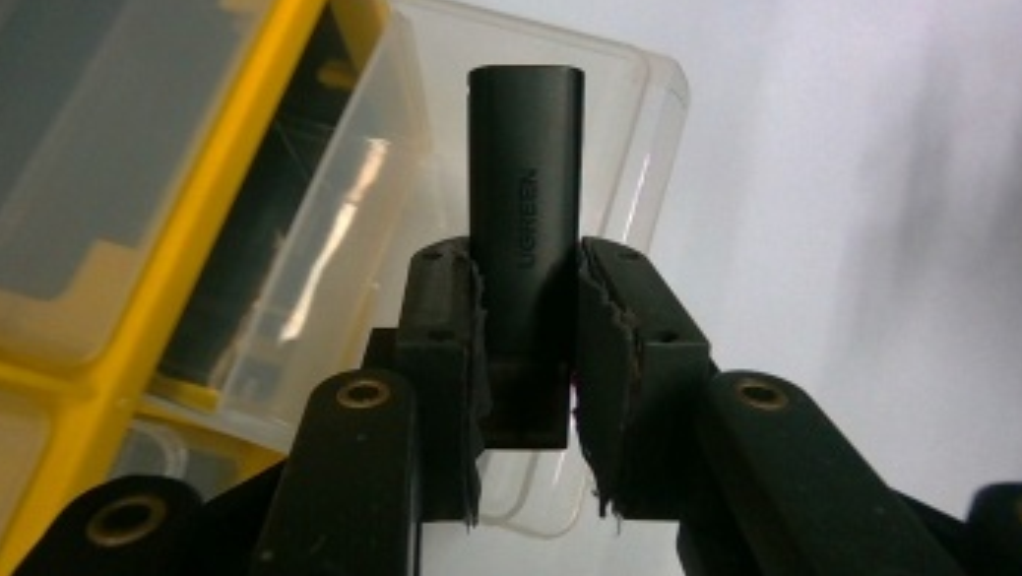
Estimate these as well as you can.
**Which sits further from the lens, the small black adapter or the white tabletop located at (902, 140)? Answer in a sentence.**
Between the white tabletop and the small black adapter, the greater distance from the camera belongs to the white tabletop.

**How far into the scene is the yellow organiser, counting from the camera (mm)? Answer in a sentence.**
From the lens, the yellow organiser is about 145 millimeters away.

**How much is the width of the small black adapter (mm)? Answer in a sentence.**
The real-world width of the small black adapter is close to 14 millimeters.

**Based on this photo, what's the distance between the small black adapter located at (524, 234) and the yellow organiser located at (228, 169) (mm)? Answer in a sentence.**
Going straight from the small black adapter to the yellow organiser covers 85 millimeters.

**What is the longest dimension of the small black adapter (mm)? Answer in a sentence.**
The span of the small black adapter along its longest direction is 54 millimeters.

